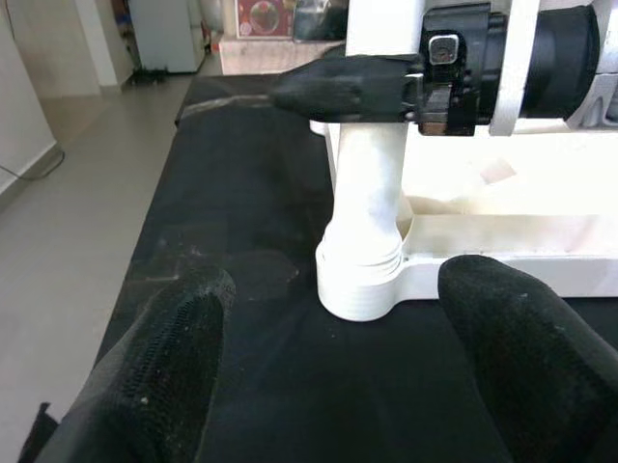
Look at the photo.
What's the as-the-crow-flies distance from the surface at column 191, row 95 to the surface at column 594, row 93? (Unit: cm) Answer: 63.7 cm
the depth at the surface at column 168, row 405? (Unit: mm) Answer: 63 mm
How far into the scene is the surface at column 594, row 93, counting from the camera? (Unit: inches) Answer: 6.5 in
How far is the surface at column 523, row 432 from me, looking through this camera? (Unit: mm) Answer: 70 mm
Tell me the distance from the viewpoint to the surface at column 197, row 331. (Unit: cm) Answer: 7.6 cm
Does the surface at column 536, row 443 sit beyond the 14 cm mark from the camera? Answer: no
